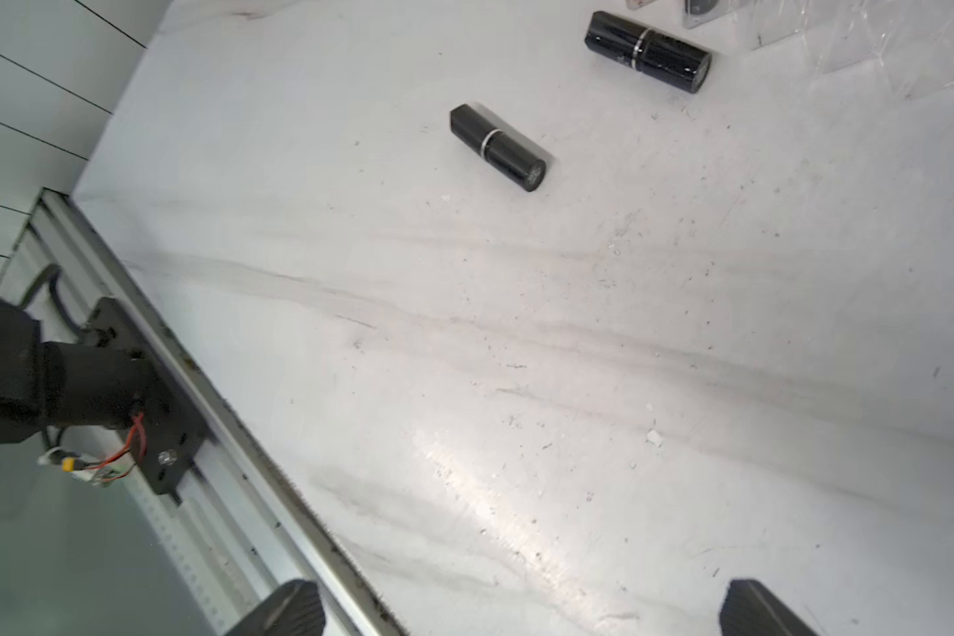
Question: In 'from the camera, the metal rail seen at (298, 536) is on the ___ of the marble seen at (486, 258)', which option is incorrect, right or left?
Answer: right

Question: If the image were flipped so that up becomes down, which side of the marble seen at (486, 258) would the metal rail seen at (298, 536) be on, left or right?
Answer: left

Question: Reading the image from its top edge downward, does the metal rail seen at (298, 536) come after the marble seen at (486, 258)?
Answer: yes

